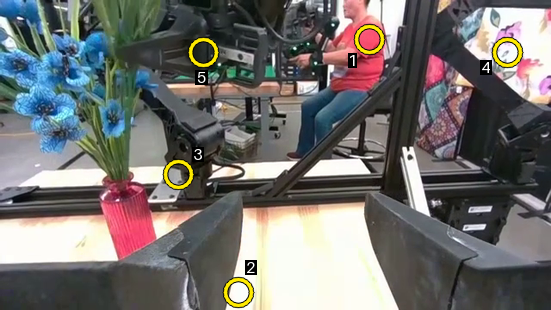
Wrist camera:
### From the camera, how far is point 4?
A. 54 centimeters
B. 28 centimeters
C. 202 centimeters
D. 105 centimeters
C. 202 centimeters

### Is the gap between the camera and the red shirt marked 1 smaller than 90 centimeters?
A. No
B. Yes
A. No

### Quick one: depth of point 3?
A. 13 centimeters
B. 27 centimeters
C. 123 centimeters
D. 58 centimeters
D. 58 centimeters

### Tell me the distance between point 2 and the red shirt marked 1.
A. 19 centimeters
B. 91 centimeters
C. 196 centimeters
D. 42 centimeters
C. 196 centimeters

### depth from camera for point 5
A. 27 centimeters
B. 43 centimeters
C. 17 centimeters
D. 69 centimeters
A. 27 centimeters

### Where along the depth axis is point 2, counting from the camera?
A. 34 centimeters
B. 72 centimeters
A. 34 centimeters

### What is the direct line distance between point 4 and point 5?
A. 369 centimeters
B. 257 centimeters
B. 257 centimeters

